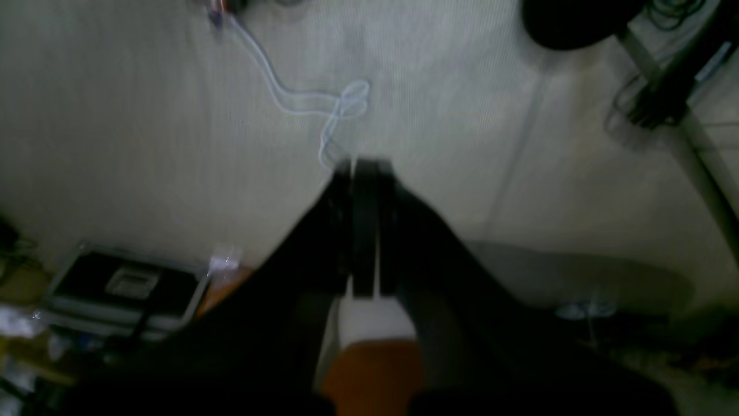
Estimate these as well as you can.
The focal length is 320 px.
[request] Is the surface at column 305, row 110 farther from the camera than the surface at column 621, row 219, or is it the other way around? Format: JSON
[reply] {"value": "surface at column 621, row 219"}
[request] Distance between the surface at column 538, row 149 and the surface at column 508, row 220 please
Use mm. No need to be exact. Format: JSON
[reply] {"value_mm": 74}
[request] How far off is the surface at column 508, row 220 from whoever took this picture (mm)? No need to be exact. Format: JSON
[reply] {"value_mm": 280}
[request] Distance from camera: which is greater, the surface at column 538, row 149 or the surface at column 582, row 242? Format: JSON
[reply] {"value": "surface at column 582, row 242"}
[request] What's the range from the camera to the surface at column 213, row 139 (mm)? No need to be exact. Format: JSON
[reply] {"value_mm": 249}
